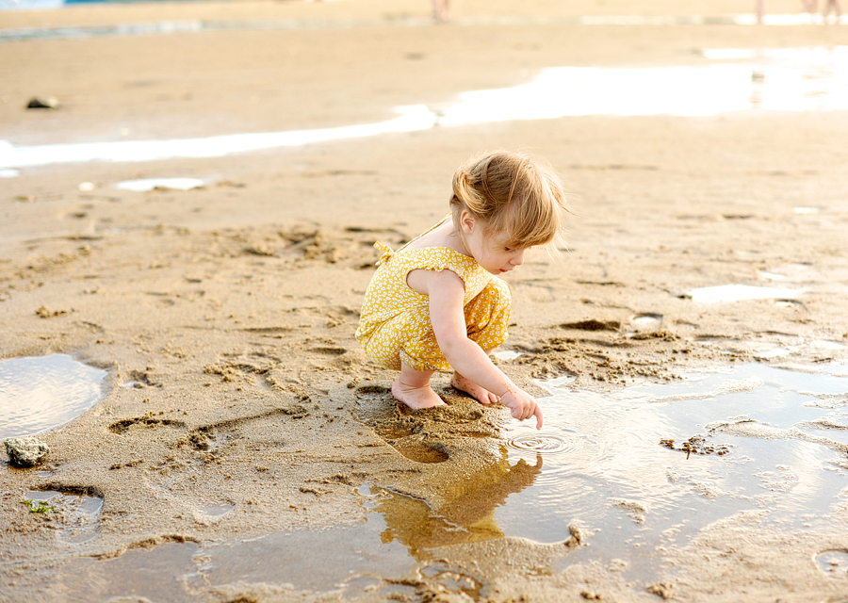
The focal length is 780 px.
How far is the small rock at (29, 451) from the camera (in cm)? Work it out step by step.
Edges: (6, 450), (49, 450)
Actual size ≈ 13.3 cm
Apparent size = 49 - 6 = 43 px
Distance from the camera = focal length * actual size / apparent size = 780 * 13.3 / 43 = 241.3 cm
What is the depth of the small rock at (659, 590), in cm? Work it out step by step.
Edges: (647, 589), (673, 587)
Actual size ≈ 6.3 cm
Apparent size = sqrt((673 - 647)^2 + (589 - 587)^2) = 26 px
Distance from the camera = focal length * actual size / apparent size = 780 * 6.3 / 26 = 189.0 cm
